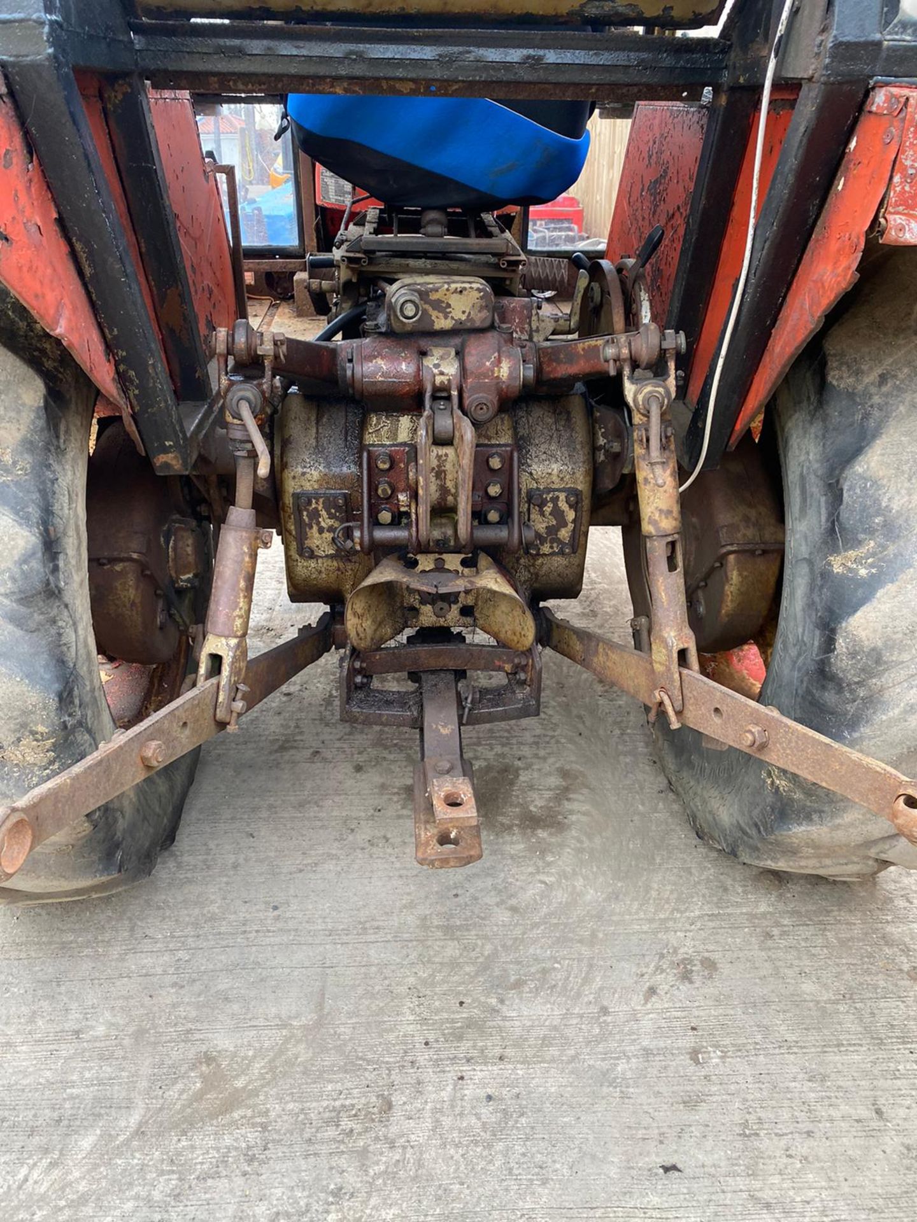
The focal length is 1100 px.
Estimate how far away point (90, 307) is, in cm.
136.4
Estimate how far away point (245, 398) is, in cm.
148.1
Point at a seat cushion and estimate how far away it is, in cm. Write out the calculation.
Pixel: (440, 148)
Opposite edges: (293, 131), (582, 165)
Size in the image = √((582 - 293)² + (165 - 131)²) = 291 px
Actual size ≈ 47.3 cm
Distance = focal length × actual size / size in the image = 1100 × 47.3 / 291 = 178.8 cm
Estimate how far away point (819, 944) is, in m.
1.724
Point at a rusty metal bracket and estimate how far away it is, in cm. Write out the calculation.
Pixel: (660, 536)
Opposite edges: (649, 379), (675, 723)
Size in the image = √((675 - 649)² + (723 - 379)²) = 345 px
Actual size ≈ 46.5 cm
Distance = focal length × actual size / size in the image = 1100 × 46.5 / 345 = 148.3 cm
